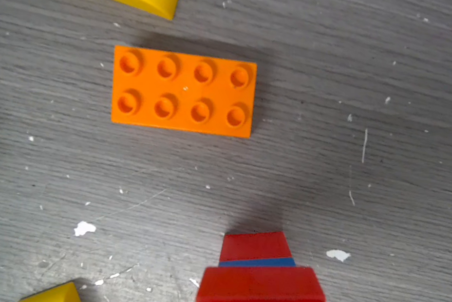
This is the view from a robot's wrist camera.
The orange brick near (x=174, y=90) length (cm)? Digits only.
6.1
